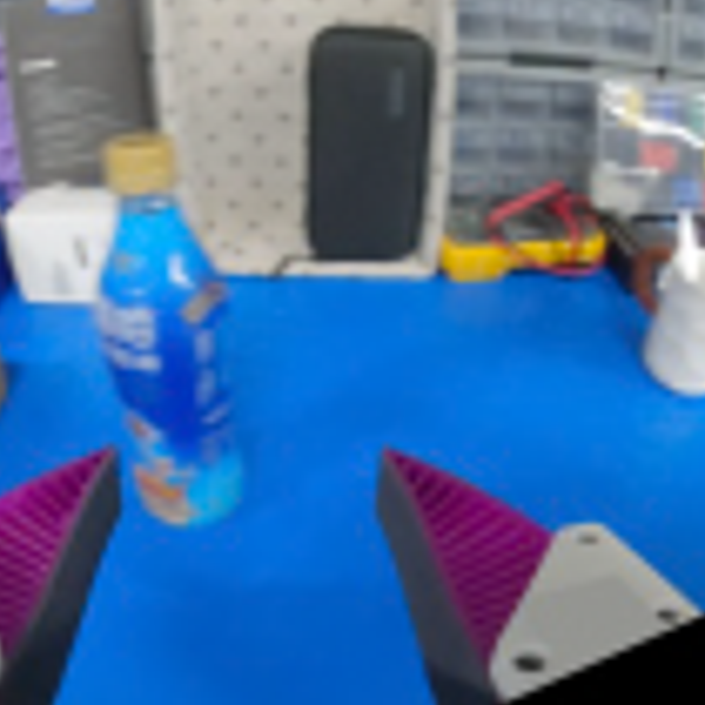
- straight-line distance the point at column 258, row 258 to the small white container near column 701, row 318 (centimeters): 41.1
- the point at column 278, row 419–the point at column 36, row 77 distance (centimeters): 38.8
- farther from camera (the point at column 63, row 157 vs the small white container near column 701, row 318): point at column 63, row 157
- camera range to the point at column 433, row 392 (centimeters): 43.3
